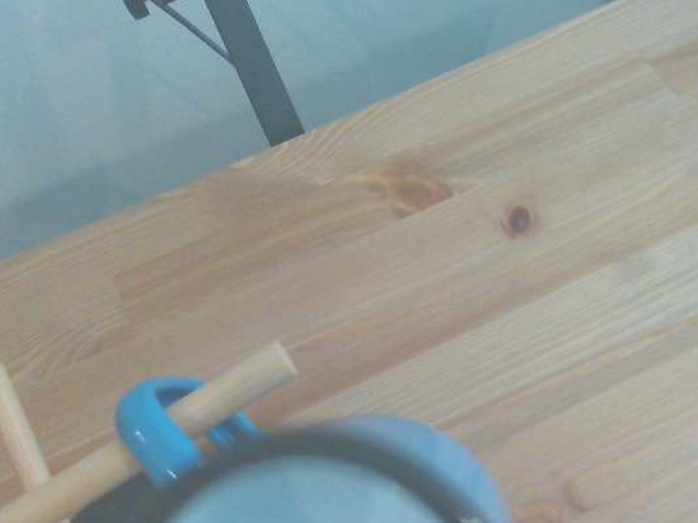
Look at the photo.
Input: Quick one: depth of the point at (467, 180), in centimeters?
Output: 46.6
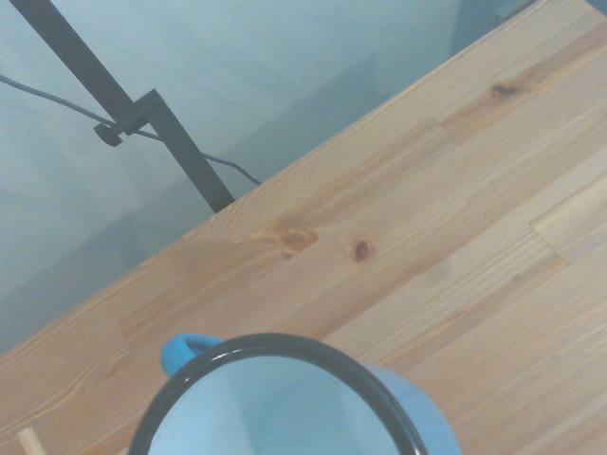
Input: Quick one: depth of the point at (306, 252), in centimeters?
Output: 51.2
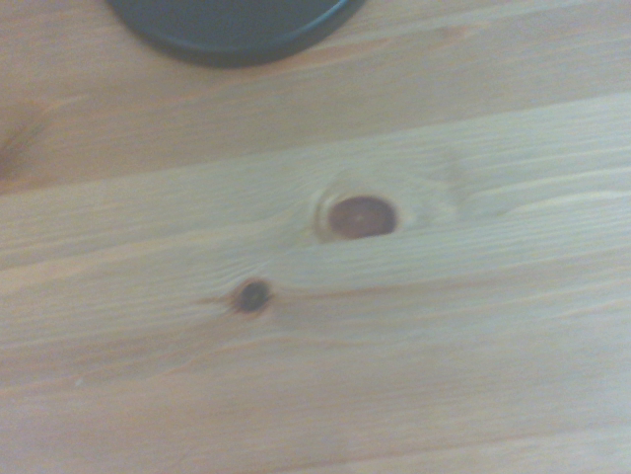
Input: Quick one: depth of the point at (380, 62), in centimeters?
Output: 28.6
